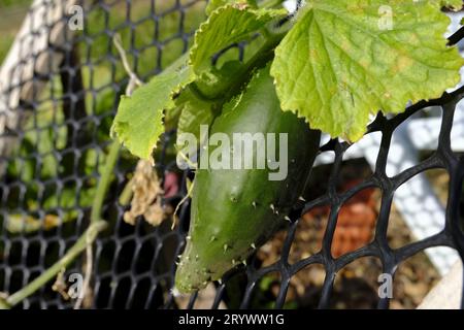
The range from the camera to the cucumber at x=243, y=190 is 0.47 metres.
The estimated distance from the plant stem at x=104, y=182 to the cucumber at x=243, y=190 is 0.26 metres.
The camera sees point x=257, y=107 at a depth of 0.47 metres.
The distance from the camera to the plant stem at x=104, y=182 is 0.71 metres.
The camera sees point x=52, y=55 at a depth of 0.82 metres.
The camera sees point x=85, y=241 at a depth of 0.72 metres.
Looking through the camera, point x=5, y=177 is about 0.86 metres away.
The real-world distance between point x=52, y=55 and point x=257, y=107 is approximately 0.39 metres.
